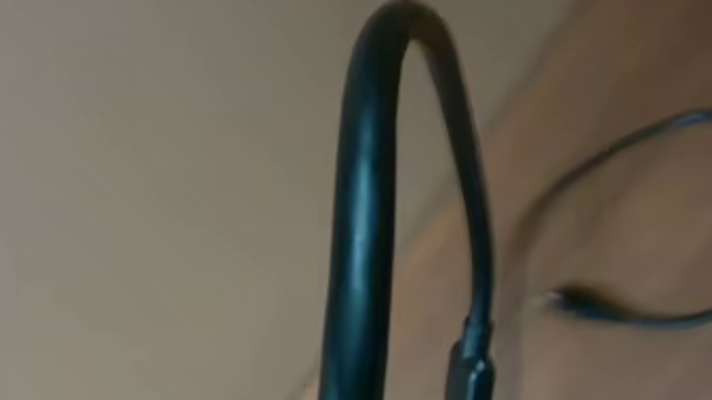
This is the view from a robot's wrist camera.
Operator: Between the spot at <506, 125> and the spot at <582, 386>, what's closest to the camera?
Robot: Closer: the spot at <582, 386>
Operator: For the spot at <91, 140> and the spot at <525, 201>, which is farther from the camera?
Robot: That's the spot at <525, 201>.
Operator: Range to the spot at <317, 247>? A rough figure will do.
Robot: About 20 inches from the camera.
Operator: Is the camera more than 8 inches away from the spot at <673, 85>? (Y/N)
Robot: Y
Operator: what is distance between the spot at <506, 125> and the spot at <525, 201>
A rough figure will do.
Robot: It's about 3 inches.
Operator: Let me know the depth of the spot at <34, 245>. A rough figure will do.
Robot: Roughly 16 inches from the viewpoint.
